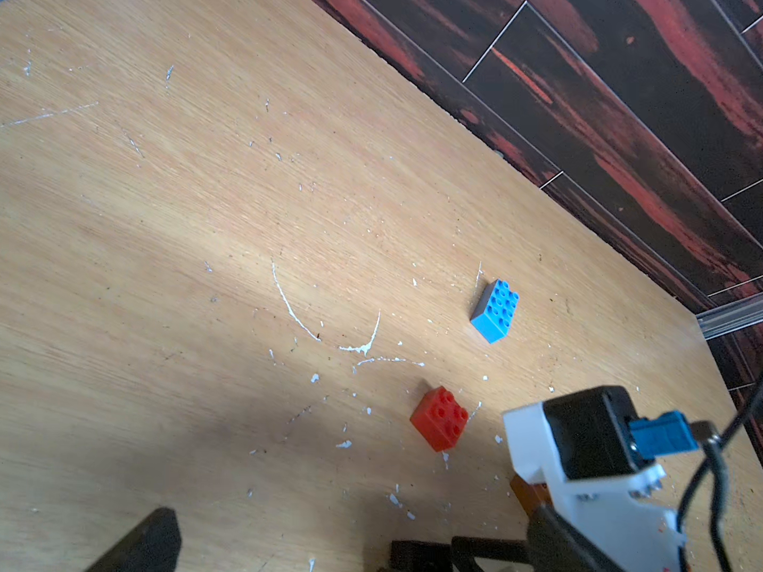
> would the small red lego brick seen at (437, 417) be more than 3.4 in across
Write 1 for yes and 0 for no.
0
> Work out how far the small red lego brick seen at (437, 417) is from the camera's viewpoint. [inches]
10.3
